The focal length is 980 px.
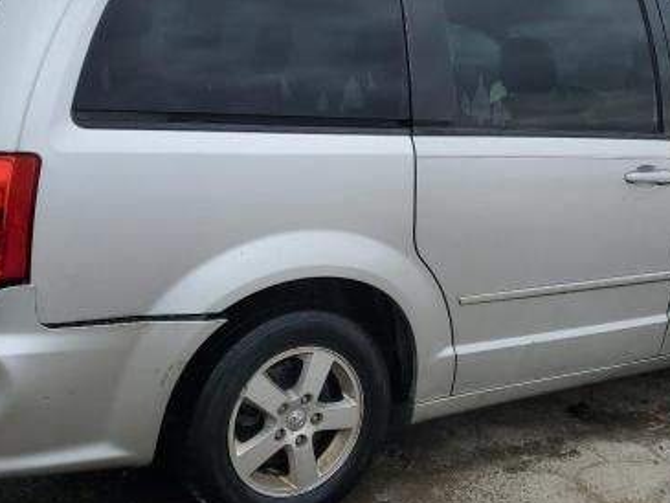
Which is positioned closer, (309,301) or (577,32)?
(309,301)

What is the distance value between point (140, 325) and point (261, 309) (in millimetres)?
379

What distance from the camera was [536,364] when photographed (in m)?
3.42

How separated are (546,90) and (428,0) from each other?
0.55 meters

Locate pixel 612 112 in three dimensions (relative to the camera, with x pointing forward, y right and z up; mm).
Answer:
(3512, 1000, 500)

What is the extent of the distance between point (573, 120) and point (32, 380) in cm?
200

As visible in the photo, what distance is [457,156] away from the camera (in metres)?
3.06

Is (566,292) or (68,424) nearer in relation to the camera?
(68,424)

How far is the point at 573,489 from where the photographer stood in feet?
10.8

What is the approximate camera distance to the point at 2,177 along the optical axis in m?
2.41

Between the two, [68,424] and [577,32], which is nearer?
[68,424]

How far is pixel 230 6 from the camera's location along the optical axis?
2765 millimetres

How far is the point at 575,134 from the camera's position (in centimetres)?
337

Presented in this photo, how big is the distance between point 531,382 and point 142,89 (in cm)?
172

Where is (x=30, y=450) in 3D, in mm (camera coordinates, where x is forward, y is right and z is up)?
(2551, -786, -515)

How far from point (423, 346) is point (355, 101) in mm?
799

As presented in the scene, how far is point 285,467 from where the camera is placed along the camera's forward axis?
299 cm

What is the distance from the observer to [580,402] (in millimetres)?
4123

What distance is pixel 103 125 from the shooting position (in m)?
2.52

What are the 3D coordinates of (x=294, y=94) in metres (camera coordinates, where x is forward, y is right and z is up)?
(2.83, -0.11, 0.45)

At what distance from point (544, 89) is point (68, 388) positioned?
1862 mm
